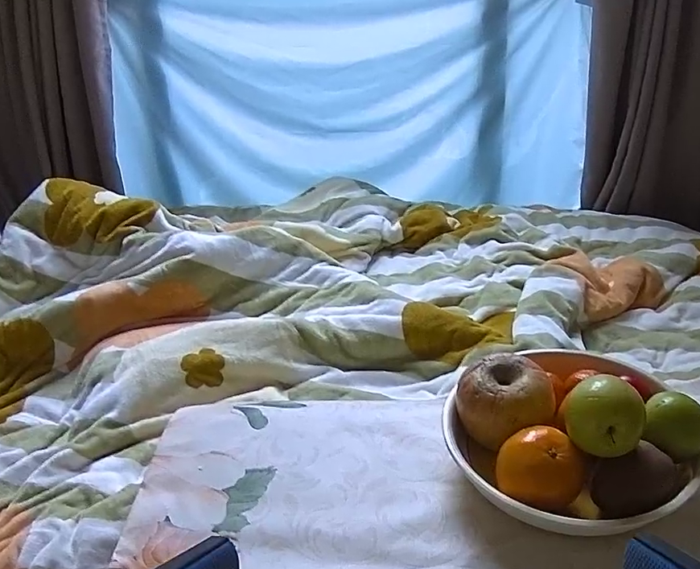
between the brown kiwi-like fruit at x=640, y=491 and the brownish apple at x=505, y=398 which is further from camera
Measured from the camera, the farther of the brown kiwi-like fruit at x=640, y=491 and the brownish apple at x=505, y=398 is the brownish apple.
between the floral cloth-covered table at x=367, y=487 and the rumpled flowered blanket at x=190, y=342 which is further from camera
Measured from the camera, the farther of the floral cloth-covered table at x=367, y=487 and the rumpled flowered blanket at x=190, y=342 is the rumpled flowered blanket.
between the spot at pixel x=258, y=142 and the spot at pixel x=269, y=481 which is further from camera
Measured from the camera, the farther of the spot at pixel x=258, y=142 and the spot at pixel x=269, y=481 is the spot at pixel x=258, y=142.
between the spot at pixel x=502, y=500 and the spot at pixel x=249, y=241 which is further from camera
Measured from the camera, the farther of the spot at pixel x=502, y=500 and the spot at pixel x=249, y=241 is the spot at pixel x=249, y=241.
